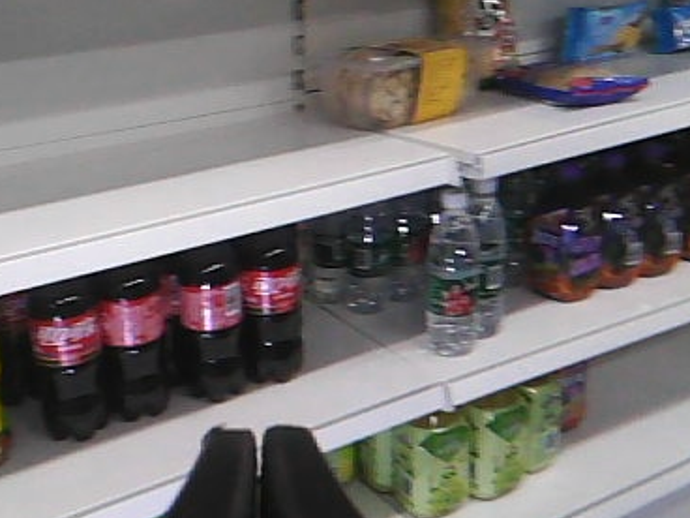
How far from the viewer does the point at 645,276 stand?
1495 mm

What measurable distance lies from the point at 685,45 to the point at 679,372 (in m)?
0.573

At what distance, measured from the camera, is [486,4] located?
1.406 m

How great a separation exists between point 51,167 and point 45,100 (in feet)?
0.333

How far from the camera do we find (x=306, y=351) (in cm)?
127.7

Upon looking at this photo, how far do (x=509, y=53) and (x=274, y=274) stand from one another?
0.556 m

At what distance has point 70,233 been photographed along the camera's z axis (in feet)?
2.878

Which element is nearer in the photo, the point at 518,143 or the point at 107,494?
the point at 107,494

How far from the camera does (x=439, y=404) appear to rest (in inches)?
47.40

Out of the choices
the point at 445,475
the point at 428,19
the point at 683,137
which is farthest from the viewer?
the point at 683,137

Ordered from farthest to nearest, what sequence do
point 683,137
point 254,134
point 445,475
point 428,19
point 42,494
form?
point 683,137
point 428,19
point 445,475
point 254,134
point 42,494

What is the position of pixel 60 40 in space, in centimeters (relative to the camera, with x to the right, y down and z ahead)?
(-35.0, -27.0, 111.8)

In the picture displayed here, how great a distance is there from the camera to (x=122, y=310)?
104.6cm

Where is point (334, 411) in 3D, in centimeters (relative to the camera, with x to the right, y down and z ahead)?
(-1.3, 18.9, 114.1)

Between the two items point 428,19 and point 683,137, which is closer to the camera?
point 428,19

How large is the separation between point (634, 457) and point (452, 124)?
2.065ft

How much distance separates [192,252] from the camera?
1.092 metres

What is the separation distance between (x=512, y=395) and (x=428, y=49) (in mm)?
501

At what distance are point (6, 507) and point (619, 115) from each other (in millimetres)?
870

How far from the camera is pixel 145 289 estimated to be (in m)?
1.061

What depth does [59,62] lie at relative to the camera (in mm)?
1124

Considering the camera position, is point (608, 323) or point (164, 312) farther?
point (608, 323)

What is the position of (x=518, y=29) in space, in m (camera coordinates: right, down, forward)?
(0.280, -0.375, 1.555)
